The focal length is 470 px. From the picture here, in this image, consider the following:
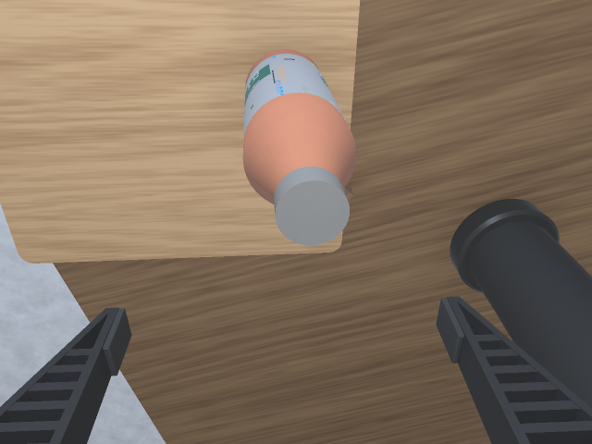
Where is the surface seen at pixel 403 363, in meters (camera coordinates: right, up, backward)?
(0.115, -0.150, -0.503)

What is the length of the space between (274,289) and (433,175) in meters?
0.174

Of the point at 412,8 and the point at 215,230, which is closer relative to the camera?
the point at 412,8

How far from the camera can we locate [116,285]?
0.419 m

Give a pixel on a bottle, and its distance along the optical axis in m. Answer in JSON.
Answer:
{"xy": [297, 146], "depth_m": 0.204}

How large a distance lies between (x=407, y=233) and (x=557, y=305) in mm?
138

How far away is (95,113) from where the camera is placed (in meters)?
0.337

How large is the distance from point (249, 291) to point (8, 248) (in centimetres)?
111.3

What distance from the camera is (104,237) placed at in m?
0.390

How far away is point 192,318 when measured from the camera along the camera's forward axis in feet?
1.466

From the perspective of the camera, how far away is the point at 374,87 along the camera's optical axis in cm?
34.7

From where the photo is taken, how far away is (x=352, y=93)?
345 millimetres

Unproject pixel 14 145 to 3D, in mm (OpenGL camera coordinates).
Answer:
(-206, 56, -344)

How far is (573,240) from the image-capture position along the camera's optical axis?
1.430 feet

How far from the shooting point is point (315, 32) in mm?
321

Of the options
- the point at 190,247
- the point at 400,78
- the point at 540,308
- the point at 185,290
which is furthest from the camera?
the point at 185,290

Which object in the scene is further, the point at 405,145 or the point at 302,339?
the point at 302,339

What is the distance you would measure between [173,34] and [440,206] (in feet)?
0.824
